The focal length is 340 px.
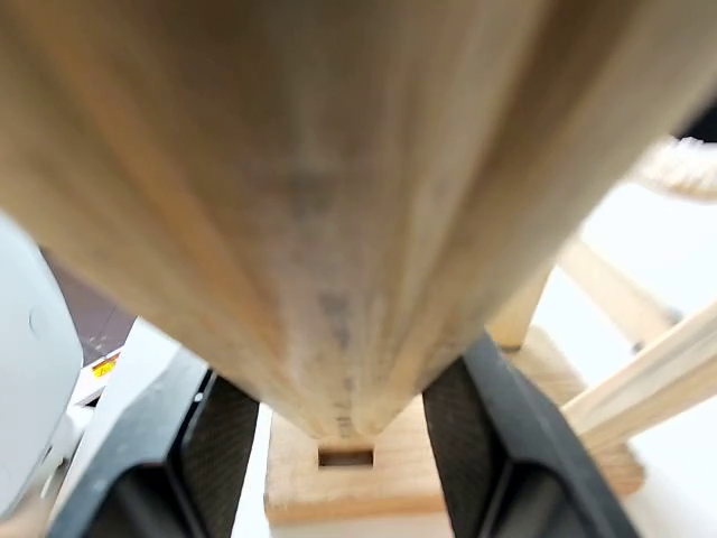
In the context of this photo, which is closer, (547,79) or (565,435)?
(547,79)

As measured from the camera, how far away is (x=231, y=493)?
7.2 cm

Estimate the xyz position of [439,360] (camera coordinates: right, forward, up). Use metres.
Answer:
(0.017, 0.067, -0.014)

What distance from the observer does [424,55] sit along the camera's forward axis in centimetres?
2.7

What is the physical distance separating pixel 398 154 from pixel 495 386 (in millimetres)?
47

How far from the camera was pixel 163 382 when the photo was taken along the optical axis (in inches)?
2.55

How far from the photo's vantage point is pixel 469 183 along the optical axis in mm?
35

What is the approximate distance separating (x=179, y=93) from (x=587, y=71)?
0.04m

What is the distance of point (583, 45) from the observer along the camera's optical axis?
2.8 cm

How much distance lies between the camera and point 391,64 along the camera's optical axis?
28 millimetres

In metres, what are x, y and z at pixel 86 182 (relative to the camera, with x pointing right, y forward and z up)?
(-0.026, 0.034, 0.010)

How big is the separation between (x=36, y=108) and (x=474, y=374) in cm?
6.8

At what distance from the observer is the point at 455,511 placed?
0.07 m

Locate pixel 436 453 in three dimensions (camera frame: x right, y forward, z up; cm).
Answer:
(1.9, 7.8, -3.8)

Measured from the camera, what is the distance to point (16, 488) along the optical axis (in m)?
0.20

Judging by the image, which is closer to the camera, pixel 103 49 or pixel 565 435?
pixel 103 49

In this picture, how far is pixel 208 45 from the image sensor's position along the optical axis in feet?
0.09

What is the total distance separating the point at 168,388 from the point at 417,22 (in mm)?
67
